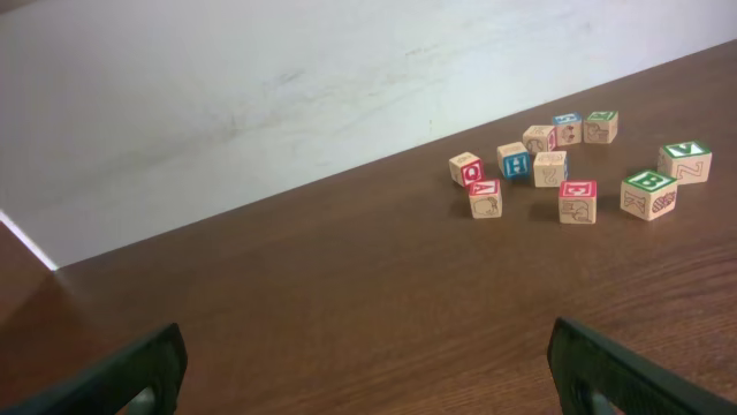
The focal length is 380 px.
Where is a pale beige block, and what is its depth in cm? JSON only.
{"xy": [551, 163], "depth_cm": 40.3}
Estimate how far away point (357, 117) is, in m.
0.588
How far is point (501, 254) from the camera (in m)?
0.355
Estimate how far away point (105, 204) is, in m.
0.606
